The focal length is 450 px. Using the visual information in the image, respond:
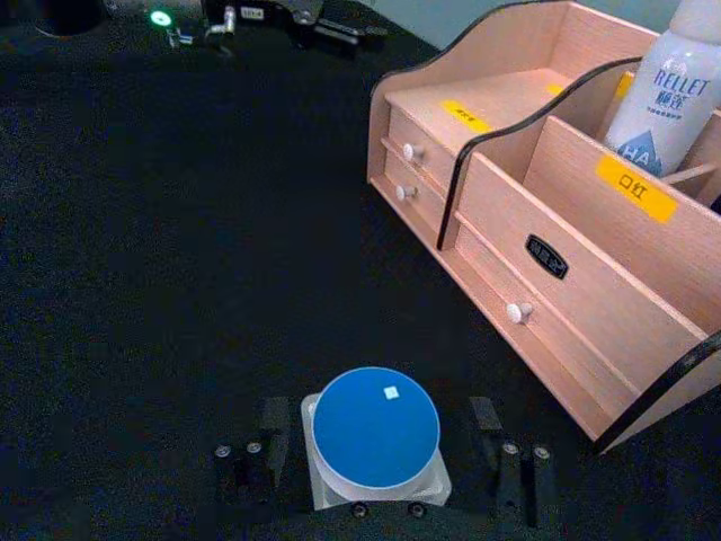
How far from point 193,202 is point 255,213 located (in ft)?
0.182

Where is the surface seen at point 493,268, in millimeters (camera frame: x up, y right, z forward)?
(1, 91, 296)

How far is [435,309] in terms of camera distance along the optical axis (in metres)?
0.303

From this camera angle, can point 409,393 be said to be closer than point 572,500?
Yes

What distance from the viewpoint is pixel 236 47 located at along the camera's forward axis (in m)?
0.622

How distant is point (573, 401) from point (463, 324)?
0.080 metres

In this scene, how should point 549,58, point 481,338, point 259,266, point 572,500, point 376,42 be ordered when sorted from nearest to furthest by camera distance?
1. point 572,500
2. point 481,338
3. point 259,266
4. point 376,42
5. point 549,58

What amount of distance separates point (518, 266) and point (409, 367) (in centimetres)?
9.0

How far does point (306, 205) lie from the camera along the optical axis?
1.237 feet

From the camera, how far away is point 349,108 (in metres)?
0.510

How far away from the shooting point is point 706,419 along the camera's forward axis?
0.253 meters

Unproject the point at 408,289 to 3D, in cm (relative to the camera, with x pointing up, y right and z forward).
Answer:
(-1.3, 3.6, 31.4)

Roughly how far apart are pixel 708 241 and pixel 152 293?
32.5 cm

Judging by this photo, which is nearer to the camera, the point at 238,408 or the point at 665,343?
the point at 665,343

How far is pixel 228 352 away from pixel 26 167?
288 millimetres

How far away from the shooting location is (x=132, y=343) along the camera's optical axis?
27.2 cm

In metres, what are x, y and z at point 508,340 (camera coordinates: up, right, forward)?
(-0.045, 0.096, 0.281)

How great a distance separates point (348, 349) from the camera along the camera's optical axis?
10.88 inches

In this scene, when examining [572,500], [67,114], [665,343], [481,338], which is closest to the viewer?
[665,343]

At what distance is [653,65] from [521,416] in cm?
20.1

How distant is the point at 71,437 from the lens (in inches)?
9.05

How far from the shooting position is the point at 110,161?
1.342 ft
